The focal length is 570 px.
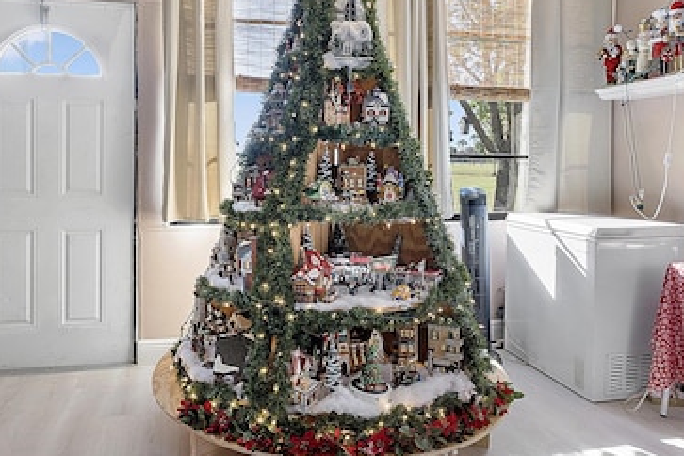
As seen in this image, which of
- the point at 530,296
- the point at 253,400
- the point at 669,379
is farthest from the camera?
the point at 530,296

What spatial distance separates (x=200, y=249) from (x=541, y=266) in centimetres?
203

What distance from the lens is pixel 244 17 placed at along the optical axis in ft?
11.1

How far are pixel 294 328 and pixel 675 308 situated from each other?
1.95 m

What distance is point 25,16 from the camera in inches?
119

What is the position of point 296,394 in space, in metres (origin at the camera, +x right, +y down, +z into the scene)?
(-0.17, 0.60, 2.15)

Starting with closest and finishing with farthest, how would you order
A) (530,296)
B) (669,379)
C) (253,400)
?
(253,400), (669,379), (530,296)

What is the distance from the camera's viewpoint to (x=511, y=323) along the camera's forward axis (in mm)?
3826

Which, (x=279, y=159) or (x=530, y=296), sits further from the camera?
(x=530, y=296)

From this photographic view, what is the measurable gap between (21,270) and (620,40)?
13.1 feet

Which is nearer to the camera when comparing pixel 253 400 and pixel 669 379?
pixel 253 400

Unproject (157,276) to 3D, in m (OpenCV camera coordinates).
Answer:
(-1.13, 0.28, 3.40)

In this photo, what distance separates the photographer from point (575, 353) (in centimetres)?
321

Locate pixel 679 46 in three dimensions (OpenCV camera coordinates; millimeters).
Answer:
(1925, -1057, 3319)

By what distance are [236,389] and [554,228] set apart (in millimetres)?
2028

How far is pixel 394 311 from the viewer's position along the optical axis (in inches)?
89.2

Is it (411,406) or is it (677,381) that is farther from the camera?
(677,381)

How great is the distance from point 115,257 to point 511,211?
264cm

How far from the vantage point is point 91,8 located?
3.10m

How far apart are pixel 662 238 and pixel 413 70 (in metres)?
1.65

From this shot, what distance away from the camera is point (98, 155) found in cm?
321

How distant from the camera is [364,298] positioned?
88.9 inches

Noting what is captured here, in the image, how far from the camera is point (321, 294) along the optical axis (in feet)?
7.23
